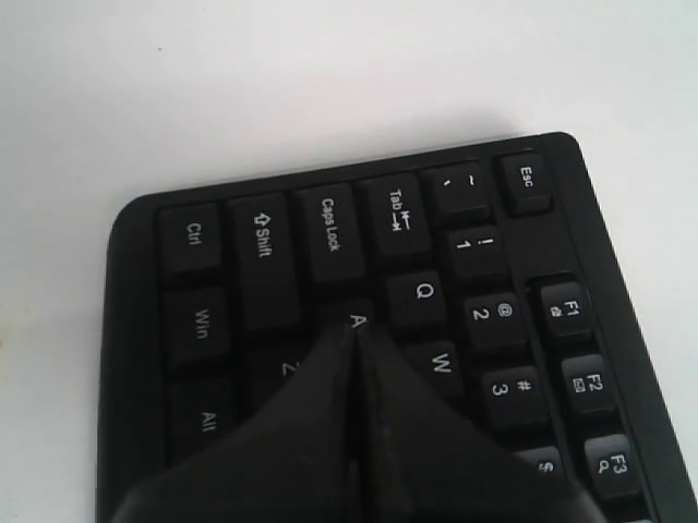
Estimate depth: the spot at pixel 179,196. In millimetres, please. Its depth is about 154 mm.
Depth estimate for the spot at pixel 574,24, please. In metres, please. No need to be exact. Somewhere near 0.19 m.
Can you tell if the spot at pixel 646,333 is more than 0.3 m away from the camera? no
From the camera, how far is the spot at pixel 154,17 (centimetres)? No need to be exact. The depth is 19 cm.
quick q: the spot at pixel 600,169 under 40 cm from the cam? yes
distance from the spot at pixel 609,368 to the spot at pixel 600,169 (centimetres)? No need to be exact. Looks like 7 cm.
